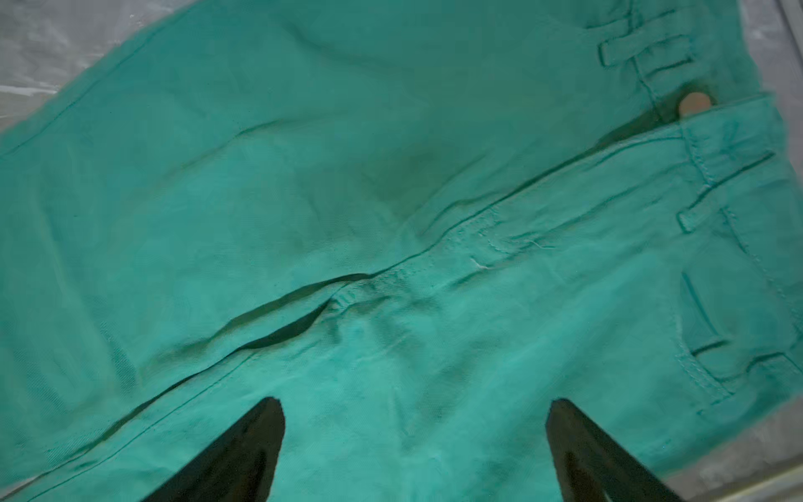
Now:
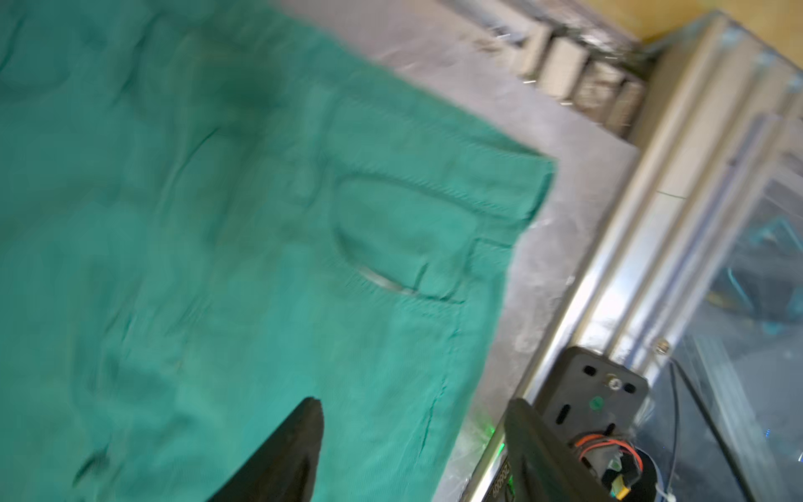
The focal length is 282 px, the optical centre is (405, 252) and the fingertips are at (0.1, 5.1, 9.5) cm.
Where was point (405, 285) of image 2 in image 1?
[687, 343]
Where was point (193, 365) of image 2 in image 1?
[503, 279]
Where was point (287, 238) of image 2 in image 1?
[653, 244]
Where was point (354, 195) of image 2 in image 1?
[717, 251]
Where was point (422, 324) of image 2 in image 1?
[685, 385]
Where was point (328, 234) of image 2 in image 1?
[682, 264]
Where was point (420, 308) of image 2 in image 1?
[693, 371]
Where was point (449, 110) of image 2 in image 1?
out of view
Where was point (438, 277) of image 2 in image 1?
[728, 359]
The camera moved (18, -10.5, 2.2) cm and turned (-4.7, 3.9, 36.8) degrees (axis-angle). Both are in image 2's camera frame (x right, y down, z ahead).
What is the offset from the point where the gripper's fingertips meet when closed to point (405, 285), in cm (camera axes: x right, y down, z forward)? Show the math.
Match in image 1: (687, 343)
Lens distortion: small
Corrected for the turn = (687, 343) rotated by (4.7, -3.9, -36.8) degrees = (644, 146)
Shift in x = 644 - 405 = 239 px
Pixels from centre = 644 - 405 = 239 px
Depth = (focal length * move right - pixels from centre * move ahead) / shift = (282 * 18 - 239 * 2.2) / 239 = (5076 - 525.8) / 239 = 4550.2 / 239 = 19.0 cm
Right of the camera = (x - centre x) * depth / focal length = (405 - 405) * 19.0 / 282 = 0.0 cm
Down from the camera = (y - centre y) * depth / focal length = (285 - 252) * 19.0 / 282 = 2.2 cm
From the fingertips = (right, down, depth) - fingertips = (0.0, 2.2, 19.0) - (0.1, 5.1, 9.5) = (-0.1, -2.9, 9.5) cm
Between the fingers? no
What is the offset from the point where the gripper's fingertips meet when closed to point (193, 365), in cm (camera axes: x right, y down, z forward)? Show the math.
Match in image 1: (503, 279)
Lens distortion: small
Corrected for the turn = (503, 279) rotated by (4.7, -3.9, -36.8) degrees = (473, 200)
Shift in x = 473 - 193 = 280 px
Pixels from centre = 473 - 405 = 68 px
Depth = (focal length * move right - pixels from centre * move ahead) / shift = (282 * 18 - 68 * 2.2) / 280 = (5076 - 149.6) / 280 = 4926.4 / 280 = 17.6 cm
Right of the camera ~ -13.3 cm
Down from the camera ~ 6.6 cm
From the fingertips = (right, down, depth) - fingertips = (-13.3, 6.6, 17.6) - (0.1, 5.1, 9.5) = (-13.4, 1.5, 8.1) cm
Between the fingers? no
